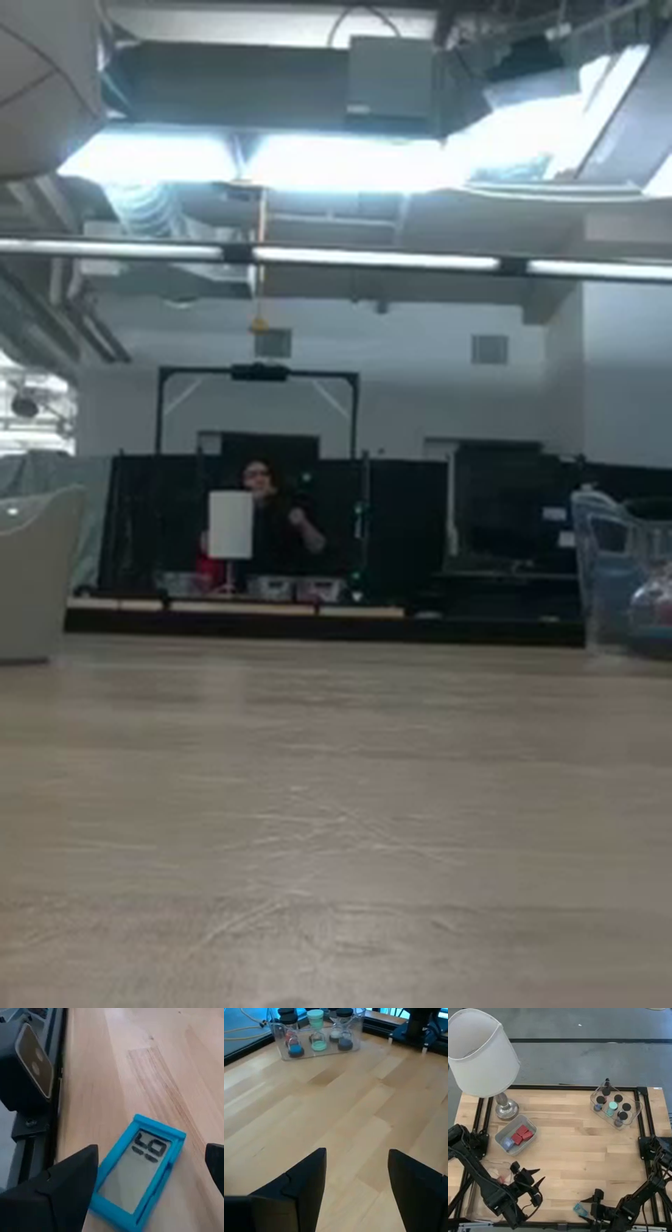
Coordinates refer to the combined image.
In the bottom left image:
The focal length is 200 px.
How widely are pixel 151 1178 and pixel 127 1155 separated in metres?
0.019

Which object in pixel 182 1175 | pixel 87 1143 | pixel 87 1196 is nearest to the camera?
pixel 87 1196

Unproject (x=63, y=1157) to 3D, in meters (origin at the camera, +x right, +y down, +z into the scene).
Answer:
(-0.031, 0.025, 0.139)

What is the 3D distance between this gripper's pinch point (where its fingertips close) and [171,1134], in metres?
0.019

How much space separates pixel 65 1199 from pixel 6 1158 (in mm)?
1218

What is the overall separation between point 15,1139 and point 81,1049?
122 mm

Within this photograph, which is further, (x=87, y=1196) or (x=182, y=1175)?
(x=182, y=1175)

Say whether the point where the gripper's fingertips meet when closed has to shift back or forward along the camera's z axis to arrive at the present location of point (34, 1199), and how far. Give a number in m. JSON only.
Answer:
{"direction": "back", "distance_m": 0.050}

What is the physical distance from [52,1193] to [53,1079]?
0.125 metres

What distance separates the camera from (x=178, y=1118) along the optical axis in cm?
14.4

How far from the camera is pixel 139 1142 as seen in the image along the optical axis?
12.1 cm

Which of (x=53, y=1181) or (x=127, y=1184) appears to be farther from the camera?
(x=127, y=1184)

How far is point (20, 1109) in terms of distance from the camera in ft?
0.496

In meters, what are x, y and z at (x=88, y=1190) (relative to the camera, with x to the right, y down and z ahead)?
(-0.010, 0.032, 0.092)

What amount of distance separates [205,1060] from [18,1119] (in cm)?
16.9

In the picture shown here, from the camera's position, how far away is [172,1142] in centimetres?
11.6

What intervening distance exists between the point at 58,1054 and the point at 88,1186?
0.168m

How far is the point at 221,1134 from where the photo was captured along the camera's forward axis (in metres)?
0.130

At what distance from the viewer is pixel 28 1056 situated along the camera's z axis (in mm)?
137

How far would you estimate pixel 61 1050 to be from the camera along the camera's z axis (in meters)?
0.229

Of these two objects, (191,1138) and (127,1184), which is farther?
(191,1138)

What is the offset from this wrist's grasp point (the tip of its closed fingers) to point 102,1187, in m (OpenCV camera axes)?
(-0.028, 0.017, 0.000)

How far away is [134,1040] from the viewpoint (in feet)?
0.737

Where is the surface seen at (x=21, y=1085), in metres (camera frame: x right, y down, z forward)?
(-0.057, -0.022, 0.136)

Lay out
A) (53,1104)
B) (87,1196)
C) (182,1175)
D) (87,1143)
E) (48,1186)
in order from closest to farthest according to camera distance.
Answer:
1. (48,1186)
2. (87,1196)
3. (182,1175)
4. (87,1143)
5. (53,1104)

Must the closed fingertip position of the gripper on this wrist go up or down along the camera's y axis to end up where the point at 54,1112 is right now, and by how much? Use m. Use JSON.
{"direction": "up", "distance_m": 0.025}

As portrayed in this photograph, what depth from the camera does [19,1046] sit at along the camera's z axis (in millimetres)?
129
